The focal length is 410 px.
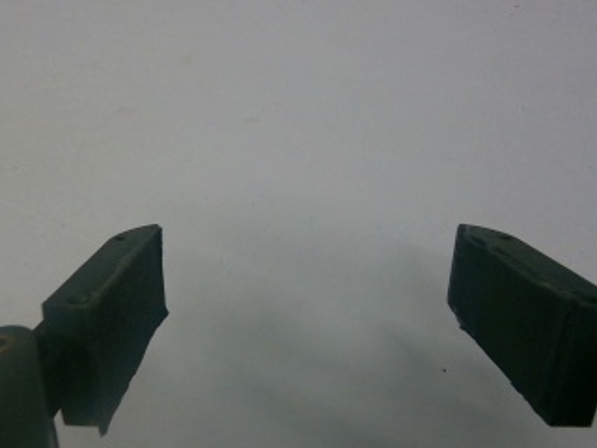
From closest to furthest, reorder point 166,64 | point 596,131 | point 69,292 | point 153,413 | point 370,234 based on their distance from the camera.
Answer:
point 69,292 → point 153,413 → point 370,234 → point 596,131 → point 166,64

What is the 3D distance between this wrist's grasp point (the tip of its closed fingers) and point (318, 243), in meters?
0.034

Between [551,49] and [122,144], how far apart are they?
0.212 metres

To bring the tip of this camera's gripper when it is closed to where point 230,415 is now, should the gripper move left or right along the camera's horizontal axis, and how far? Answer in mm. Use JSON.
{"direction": "left", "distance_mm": 20}

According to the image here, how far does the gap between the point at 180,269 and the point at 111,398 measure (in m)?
0.072

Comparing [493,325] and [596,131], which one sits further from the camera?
[596,131]

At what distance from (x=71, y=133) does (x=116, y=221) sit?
0.061m

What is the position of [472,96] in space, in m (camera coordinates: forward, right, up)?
(0.190, 0.079, 0.058)

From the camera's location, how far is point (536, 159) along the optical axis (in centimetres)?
16.8

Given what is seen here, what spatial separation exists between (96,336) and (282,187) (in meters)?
0.105

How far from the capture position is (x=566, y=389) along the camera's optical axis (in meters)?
0.072

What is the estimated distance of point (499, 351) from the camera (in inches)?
3.38

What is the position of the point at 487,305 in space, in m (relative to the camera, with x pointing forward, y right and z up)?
(0.088, 0.040, -0.017)

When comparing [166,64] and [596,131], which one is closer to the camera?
[596,131]

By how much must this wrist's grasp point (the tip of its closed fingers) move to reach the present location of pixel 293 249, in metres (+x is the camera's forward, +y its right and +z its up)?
(0.032, -0.003, 0.000)

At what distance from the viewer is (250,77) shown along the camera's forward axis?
0.201 meters

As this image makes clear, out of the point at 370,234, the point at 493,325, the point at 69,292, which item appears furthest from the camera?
the point at 370,234

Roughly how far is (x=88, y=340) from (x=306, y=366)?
7.3 centimetres

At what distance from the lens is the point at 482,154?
0.558 feet

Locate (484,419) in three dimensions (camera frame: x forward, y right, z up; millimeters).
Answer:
(114, 51, -54)

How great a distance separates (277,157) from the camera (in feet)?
0.556

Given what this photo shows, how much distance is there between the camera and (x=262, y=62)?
8.18 inches

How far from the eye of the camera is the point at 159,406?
0.375 feet

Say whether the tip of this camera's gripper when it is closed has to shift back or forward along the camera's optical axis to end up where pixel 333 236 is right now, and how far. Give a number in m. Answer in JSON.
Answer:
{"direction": "forward", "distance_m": 0.035}

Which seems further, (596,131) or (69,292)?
(596,131)

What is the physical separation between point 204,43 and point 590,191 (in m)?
0.193

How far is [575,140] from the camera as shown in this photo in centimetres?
17.4
